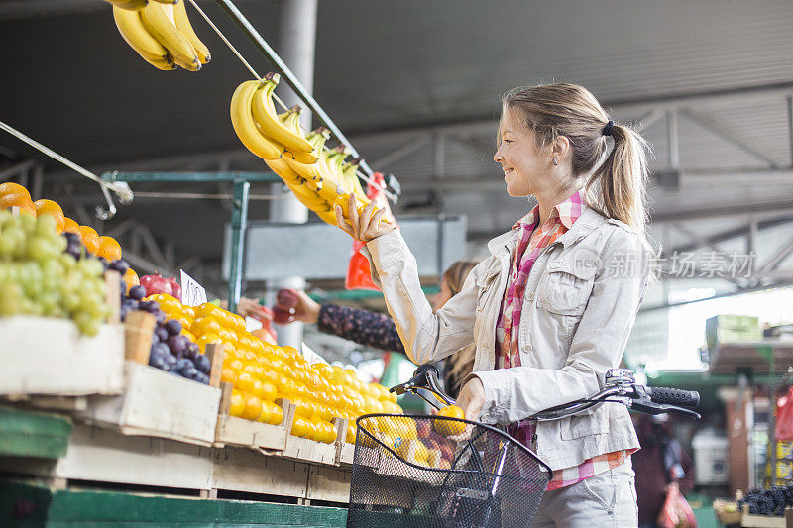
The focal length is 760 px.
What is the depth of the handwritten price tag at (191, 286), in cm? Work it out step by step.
Edges: (184, 271), (184, 304)
Actual span ≈ 10.9 cm
Apparent span = 304 − 271 = 33 px
Distance = focal length × actual span ÷ apparent span = 760 × 10.9 ÷ 33 = 251.0 cm
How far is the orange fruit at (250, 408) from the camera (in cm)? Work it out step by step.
Edges: (250, 394), (250, 420)
Actual span ≈ 5.5 cm
Apparent span = 420 − 394 = 26 px
Distance = focal length × actual span ÷ apparent span = 760 × 5.5 ÷ 26 = 160.8 cm
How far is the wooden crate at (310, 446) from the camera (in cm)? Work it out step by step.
Edges: (285, 447), (343, 447)
Actual span ≈ 14.3 cm
Apparent span = 343 − 285 = 58 px
Distance = focal length × actual span ÷ apparent span = 760 × 14.3 ÷ 58 = 187.4 cm
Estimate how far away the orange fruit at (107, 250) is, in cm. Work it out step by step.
Edges: (109, 236), (109, 261)
Actual span ≈ 7.4 cm
Apparent span = 261 − 236 = 25 px
Distance = focal length × actual span ÷ apparent span = 760 × 7.4 ÷ 25 = 225.0 cm
